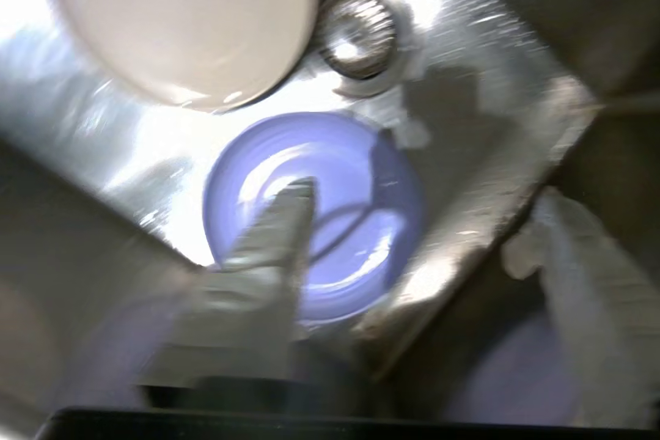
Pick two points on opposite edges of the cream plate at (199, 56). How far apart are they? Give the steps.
Physical size ≈ 17.1 cm
Endpoints: (87, 56), (301, 56)
Size in pixels = 301 - 87 = 214 px
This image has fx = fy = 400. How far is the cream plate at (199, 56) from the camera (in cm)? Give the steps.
Depth = focal length × physical size / size in pixels = 400 × 17.1 / 214 = 32.0 cm
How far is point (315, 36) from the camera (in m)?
0.368
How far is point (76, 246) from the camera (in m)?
0.330
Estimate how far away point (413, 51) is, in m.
0.375
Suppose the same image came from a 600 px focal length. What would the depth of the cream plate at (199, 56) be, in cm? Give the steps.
Depth = focal length × physical size / size in pixels = 600 × 17.1 / 214 = 47.9 cm
